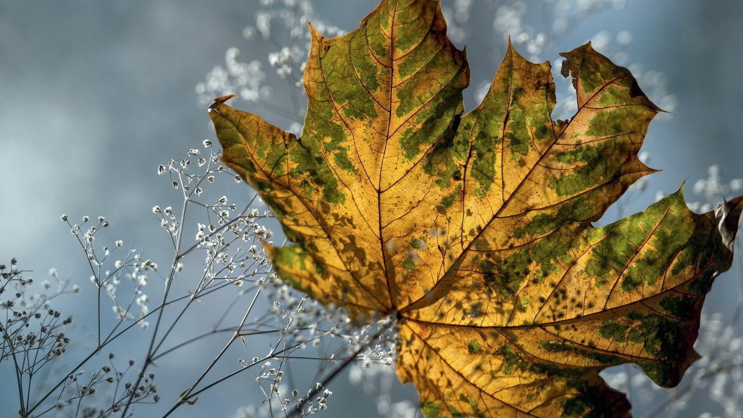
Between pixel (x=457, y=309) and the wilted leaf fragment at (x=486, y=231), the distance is two centimetres.
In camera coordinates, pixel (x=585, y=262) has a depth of fifteen centimetres.
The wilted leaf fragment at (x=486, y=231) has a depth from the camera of fifteen centimetres.
